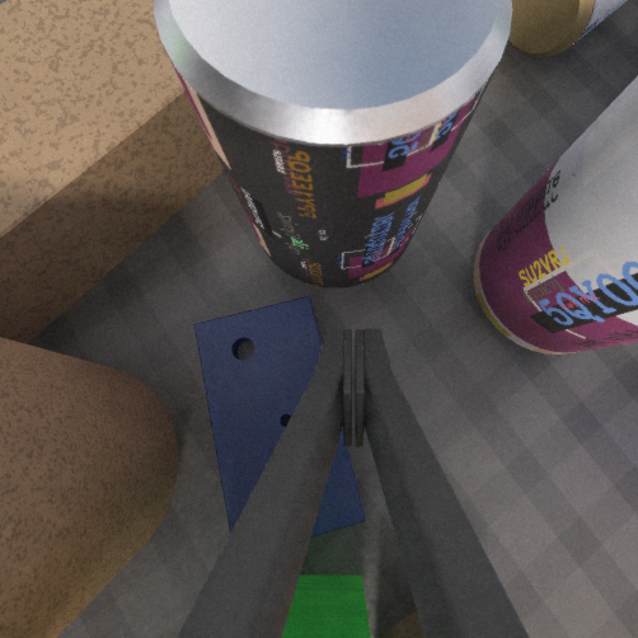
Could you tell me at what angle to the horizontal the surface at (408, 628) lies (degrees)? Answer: 90 degrees
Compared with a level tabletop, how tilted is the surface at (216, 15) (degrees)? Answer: 0 degrees
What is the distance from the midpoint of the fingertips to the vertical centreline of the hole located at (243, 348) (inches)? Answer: 1.7 inches
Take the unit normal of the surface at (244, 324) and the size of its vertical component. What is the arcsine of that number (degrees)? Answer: 90 degrees
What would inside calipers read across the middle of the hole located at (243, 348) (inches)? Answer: 0.4 inches
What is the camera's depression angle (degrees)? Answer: 79 degrees
